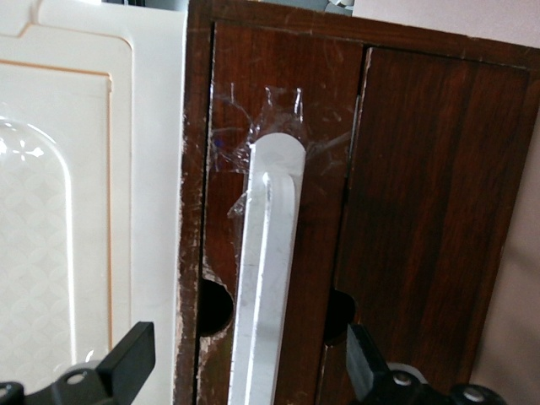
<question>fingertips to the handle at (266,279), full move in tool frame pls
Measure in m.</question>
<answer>0.009m right, 0.016m up, 0.003m forward</answer>
